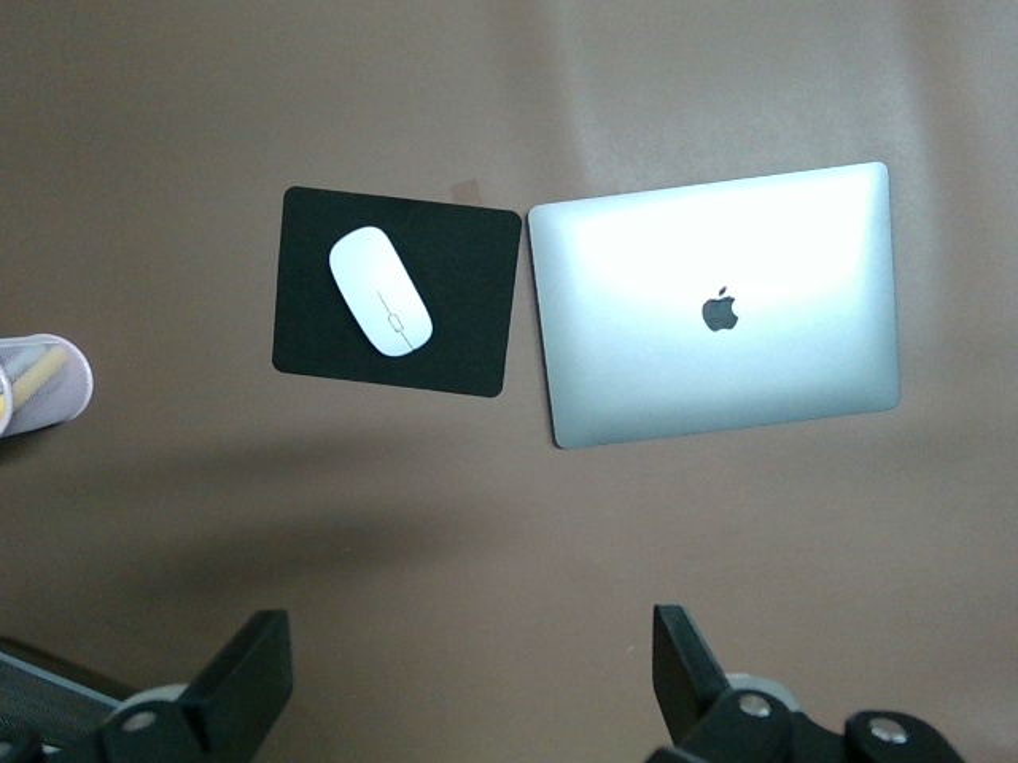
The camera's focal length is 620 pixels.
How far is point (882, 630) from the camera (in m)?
0.564
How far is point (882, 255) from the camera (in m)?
0.518
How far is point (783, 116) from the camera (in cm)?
51.0
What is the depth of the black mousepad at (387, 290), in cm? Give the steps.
Real size ≈ 20.4 cm
Opposite edges: (279, 278), (511, 305)
Apparent size = √((511 - 279)² + (305 - 278)²) = 234 px
Depth = focal length × real size / apparent size = 620 × 20.4 / 234 = 54.1 cm
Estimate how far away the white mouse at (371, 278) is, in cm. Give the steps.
Real size ≈ 11.1 cm
Opposite edges: (348, 233), (410, 352)
Apparent size = √((410 - 348)² + (352 - 233)²) = 134 px
Depth = focal length × real size / apparent size = 620 × 11.1 / 134 = 51.4 cm
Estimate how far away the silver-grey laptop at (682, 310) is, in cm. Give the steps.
Real size ≈ 30.2 cm
Opposite edges: (541, 328), (893, 284)
Apparent size = √((893 - 541)² + (328 - 284)²) = 355 px
Depth = focal length × real size / apparent size = 620 × 30.2 / 355 = 52.7 cm
